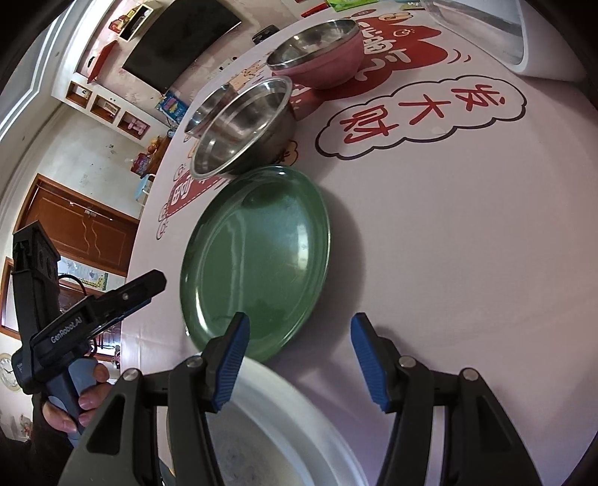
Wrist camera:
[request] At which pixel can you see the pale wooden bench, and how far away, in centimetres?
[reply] I can't spot any pale wooden bench.
[request] What's farther from the viewpoint: point [227, 344] or point [436, 154]?
[reply] Point [436, 154], I'd say.
[request] Point [221, 191] or point [114, 248]: which one is nearer the camera?
[reply] Should be point [221, 191].
